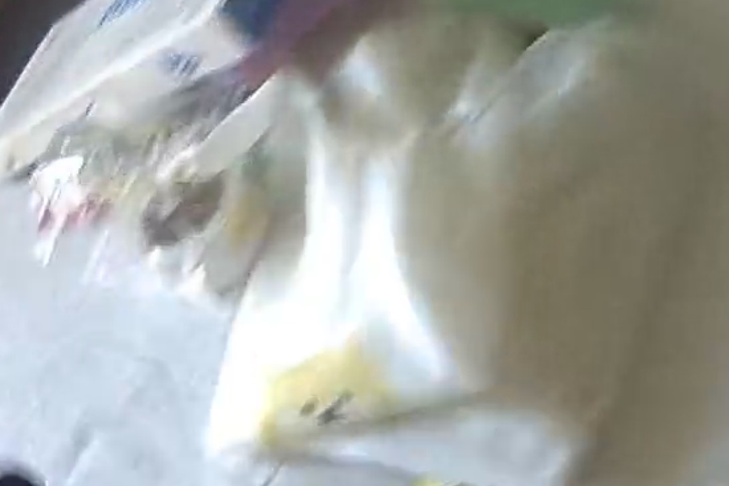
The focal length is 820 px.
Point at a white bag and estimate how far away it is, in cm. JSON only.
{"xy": [449, 313], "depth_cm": 26.3}
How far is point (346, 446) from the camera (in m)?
0.28
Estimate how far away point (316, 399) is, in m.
0.27
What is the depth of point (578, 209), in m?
0.28
